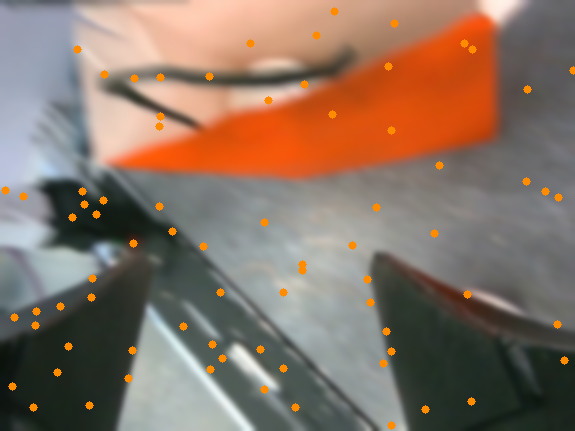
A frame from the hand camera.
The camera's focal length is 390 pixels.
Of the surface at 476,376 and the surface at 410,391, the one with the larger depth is the surface at 410,391.
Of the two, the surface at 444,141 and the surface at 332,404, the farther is the surface at 332,404.
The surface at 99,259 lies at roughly 61.4 cm from the camera.
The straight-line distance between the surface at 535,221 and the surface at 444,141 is 10.6 cm.
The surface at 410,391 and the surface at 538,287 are 30.0 cm apart.
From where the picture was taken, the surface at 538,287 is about 35.1 cm away.
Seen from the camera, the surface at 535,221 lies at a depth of 35.3 cm.
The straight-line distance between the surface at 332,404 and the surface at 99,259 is 42.4 cm.
